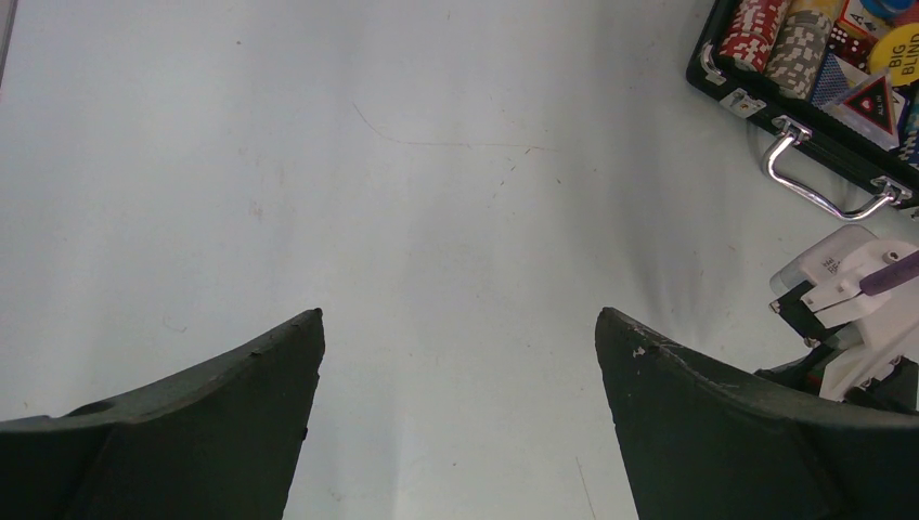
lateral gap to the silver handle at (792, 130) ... right by 10.8 inches
